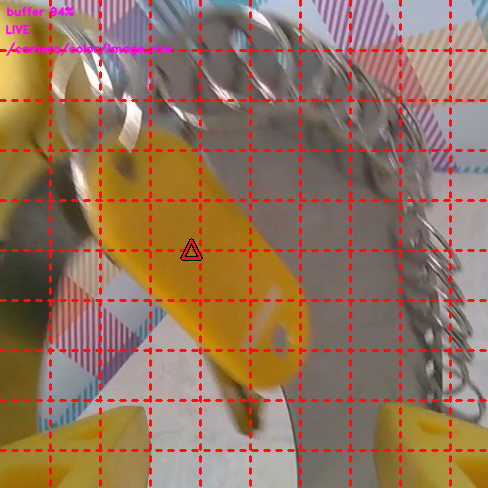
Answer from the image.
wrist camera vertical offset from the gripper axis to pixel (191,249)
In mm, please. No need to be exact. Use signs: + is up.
+38
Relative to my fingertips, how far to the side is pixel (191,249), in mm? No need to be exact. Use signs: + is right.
-11
